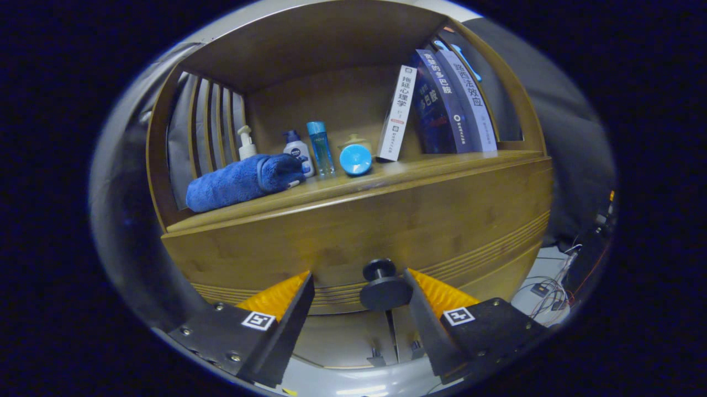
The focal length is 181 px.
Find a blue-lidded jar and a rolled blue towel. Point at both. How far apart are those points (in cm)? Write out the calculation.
Blue-lidded jar: pixel (355, 158), depth ≈ 16.7 cm
Rolled blue towel: pixel (242, 182), depth ≈ 18.3 cm
Gap across the image ≈ 13.6 cm
Depth gap = 18.3 − 16.7 = 1.6 cm
Distance = √(gap across the image² + depth gap²) = √(13.6² + 1.6²) = 13.7 cm
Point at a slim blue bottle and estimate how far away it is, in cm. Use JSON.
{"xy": [321, 148], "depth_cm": 38.6}
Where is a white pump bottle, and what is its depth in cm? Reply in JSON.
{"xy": [246, 144], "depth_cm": 35.0}
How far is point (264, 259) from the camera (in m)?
0.145
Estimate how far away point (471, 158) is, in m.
0.151
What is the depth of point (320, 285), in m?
0.154
